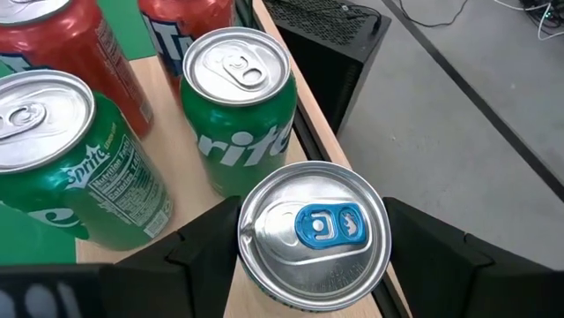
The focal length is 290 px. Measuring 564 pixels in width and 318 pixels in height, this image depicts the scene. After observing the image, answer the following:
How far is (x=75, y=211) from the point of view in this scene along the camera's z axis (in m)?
0.14

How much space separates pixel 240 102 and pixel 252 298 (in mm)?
144

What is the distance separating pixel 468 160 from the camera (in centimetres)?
137.4

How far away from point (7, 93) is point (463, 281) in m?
0.18

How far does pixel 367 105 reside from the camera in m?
1.49

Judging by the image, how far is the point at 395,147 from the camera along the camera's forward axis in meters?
1.37

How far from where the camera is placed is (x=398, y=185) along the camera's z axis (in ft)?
4.17

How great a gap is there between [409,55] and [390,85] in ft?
1.02

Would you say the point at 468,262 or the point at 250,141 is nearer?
the point at 468,262

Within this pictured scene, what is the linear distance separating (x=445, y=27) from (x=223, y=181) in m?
2.23

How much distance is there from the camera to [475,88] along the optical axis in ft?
5.34

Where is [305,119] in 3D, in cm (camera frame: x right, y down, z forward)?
(2.2, -4.4, 30.6)

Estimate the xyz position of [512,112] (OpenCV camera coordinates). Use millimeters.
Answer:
(1258, -267, 1563)

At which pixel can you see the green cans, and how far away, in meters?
(238, 105), 0.134 meters

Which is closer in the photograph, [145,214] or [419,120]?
[145,214]

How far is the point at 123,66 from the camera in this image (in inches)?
8.14

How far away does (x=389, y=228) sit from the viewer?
9.6cm

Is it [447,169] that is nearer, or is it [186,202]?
[186,202]
